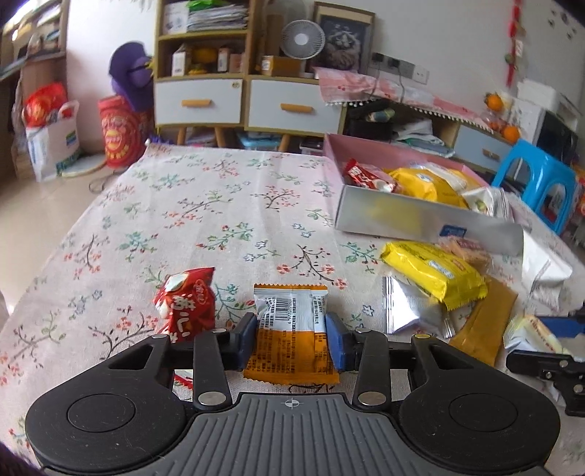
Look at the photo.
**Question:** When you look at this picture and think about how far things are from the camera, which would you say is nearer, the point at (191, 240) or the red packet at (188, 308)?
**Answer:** The red packet at (188, 308)

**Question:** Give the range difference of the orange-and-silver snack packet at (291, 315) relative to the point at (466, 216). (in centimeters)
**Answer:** -8.6cm

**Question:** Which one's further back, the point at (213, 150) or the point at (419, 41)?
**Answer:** The point at (419, 41)

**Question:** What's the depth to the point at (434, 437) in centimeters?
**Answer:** 4.2cm

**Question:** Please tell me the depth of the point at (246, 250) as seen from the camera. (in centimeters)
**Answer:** 22.4cm

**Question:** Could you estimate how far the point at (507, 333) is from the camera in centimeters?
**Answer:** 15.2cm

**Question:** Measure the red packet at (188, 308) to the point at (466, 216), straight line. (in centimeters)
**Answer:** 25.6cm

